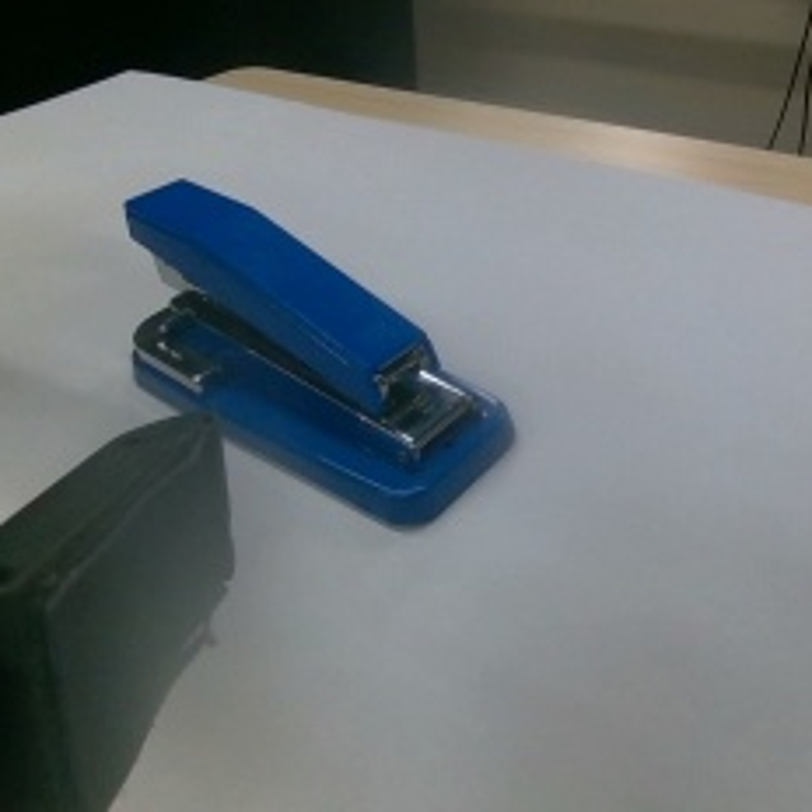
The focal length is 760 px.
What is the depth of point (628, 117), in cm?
149.7
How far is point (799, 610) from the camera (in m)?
0.171
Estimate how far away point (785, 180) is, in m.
0.397
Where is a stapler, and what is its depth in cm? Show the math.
Position in the image: (274, 348)
Opposite edges: (240, 439), (347, 278)
Apparent size = √((347 - 240)² + (439 - 278)²) = 193 px
Actual size ≈ 5.7 cm
Depth = focal length · actual size / apparent size = 760 · 5.7 / 193 = 22.4 cm
